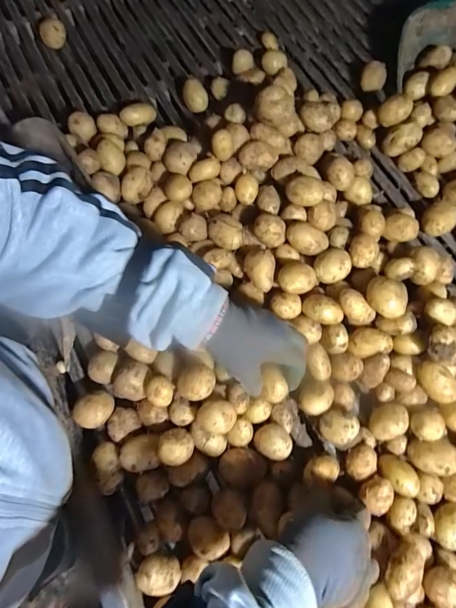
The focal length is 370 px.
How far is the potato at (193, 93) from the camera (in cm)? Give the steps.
Endpoints: (194, 77), (194, 113)
Physical size ≈ 6.9 cm
Size in pixels = 113 − 77 = 36 px
Distance = focal length × physical size / size in pixels = 370 × 6.9 / 36 = 70.9 cm
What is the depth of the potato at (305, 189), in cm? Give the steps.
Endpoints: (285, 191), (324, 191)
Physical size ≈ 6.1 cm
Size in pixels = 324 − 285 = 39 px
Distance = focal length × physical size / size in pixels = 370 × 6.1 / 39 = 57.9 cm
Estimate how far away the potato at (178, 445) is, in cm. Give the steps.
Endpoints: (175, 428), (175, 466)
Physical size ≈ 4.9 cm
Size in pixels = 466 − 428 = 38 px
Distance = focal length × physical size / size in pixels = 370 × 4.9 / 38 = 47.7 cm
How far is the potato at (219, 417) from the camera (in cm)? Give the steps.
Endpoints: (196, 417), (236, 417)
Physical size ≈ 5.3 cm
Size in pixels = 236 − 196 = 40 px
Distance = focal length × physical size / size in pixels = 370 × 5.3 / 40 = 49.0 cm
